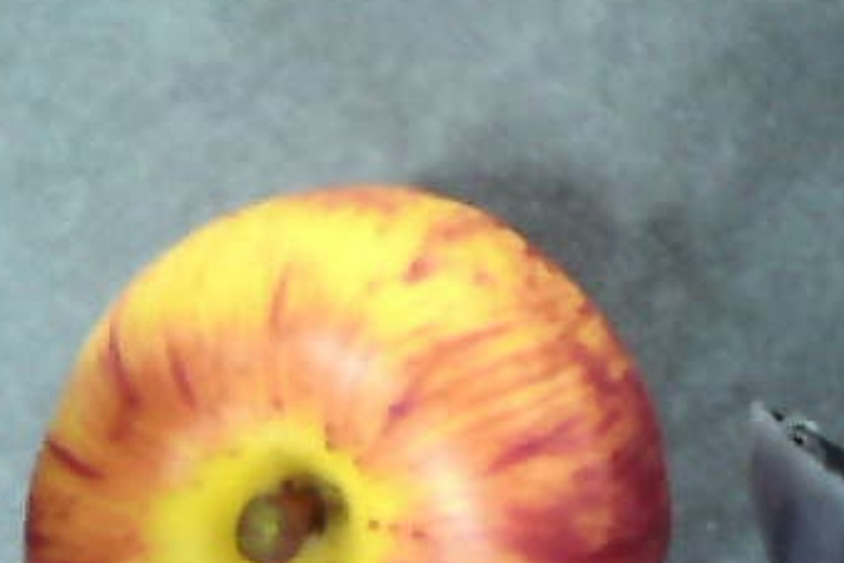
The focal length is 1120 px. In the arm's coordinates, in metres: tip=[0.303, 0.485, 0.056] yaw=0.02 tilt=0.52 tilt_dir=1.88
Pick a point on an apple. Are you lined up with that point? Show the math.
Apple: at (344, 499)
Going straight down, the gripper lands at: (387, 435)
Offset right in the picture ≈ 0.000 m
Offset up in the picture ≈ -0.005 m
Picture right, in the arm's axes = (cos(yaw), sin(yaw)) = (cos(0.02), sin(0.02)) = (1.000, 0.020)
Picture up, in the arm's axes = (-sin(yaw), cos(yaw)) = (-0.020, 1.000)
Move = offset right × picture right + offset up × picture up = 0.000 × (1.000, 0.020) + (-0.005) × (-0.020, 1.000) = (0.000, -0.005) m
Goal = tip + move = (0.303, 0.485) + (0.000, -0.005) = (0.303, 0.480) m
Distance to move = √(0.000² + (-0.005)²) = 0.005 m
Lined up (within 0.02 m)? 0.005 < 0.02, so yes
